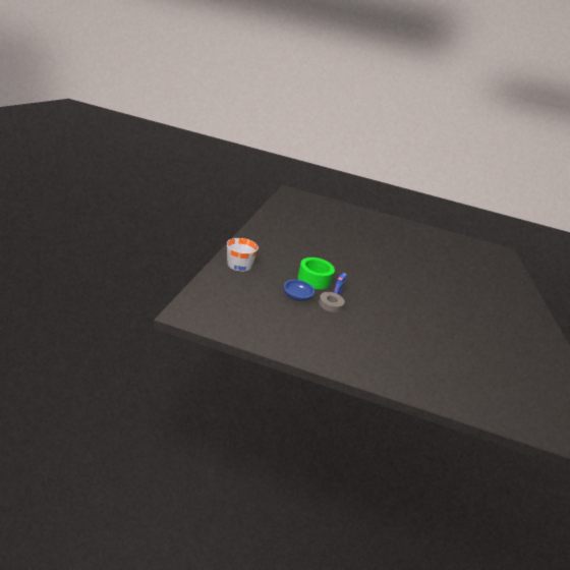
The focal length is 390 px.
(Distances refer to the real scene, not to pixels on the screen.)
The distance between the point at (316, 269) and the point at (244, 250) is 22.9cm.
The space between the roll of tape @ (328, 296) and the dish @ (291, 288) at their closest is 1.8cm.
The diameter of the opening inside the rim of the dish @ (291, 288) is 7.9cm.
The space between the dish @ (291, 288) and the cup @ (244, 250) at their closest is 12.4cm.
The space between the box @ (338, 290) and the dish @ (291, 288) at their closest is 6.2cm.
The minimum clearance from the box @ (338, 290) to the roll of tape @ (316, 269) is 2.9cm.
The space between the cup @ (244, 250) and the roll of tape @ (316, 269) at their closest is 13.6cm.
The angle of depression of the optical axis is 32°.
